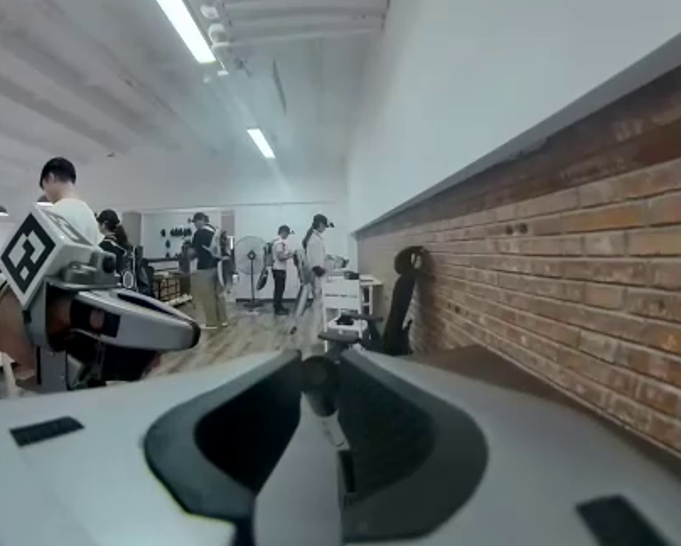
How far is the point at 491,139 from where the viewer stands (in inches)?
24.08

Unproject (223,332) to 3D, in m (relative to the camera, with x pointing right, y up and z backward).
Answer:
(-1.644, -0.889, -3.419)

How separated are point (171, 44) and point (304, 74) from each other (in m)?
1.523

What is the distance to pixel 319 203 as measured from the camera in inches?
187.11

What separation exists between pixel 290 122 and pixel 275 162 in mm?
1300

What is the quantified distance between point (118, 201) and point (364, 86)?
17.808 ft

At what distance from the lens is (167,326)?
184 millimetres

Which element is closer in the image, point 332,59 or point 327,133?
point 332,59

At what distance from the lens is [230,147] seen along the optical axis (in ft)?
14.283

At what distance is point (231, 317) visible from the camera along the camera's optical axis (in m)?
4.180

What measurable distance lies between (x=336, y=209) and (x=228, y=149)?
8.196 ft

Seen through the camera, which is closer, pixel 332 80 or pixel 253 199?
pixel 332 80

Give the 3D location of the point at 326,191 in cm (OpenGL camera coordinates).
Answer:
(-26.5, 156.9, -471.3)

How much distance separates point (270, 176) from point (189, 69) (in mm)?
2520

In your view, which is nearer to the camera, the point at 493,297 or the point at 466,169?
the point at 466,169

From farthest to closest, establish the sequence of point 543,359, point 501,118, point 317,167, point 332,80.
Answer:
point 317,167 → point 332,80 → point 543,359 → point 501,118

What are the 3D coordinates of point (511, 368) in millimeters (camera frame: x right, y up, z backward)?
(558, -324, -755)

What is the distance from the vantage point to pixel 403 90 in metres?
1.211

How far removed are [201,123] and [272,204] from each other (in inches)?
77.78

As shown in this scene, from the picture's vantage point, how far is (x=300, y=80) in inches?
92.70

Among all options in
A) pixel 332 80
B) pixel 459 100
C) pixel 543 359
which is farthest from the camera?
pixel 332 80

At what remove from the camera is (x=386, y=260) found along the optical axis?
2.599m

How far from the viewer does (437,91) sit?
0.851 meters
